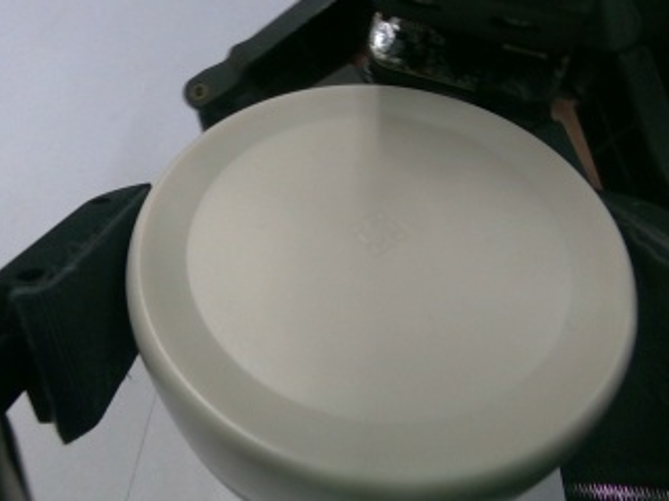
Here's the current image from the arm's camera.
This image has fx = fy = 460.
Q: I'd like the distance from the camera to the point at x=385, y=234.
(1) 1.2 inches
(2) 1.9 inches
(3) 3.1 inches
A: 3
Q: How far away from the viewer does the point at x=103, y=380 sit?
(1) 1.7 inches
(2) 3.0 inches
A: 2
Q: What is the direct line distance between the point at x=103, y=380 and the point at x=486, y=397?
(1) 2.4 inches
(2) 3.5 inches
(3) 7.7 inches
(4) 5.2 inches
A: 1
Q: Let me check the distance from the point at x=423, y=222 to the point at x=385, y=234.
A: 0.3 inches
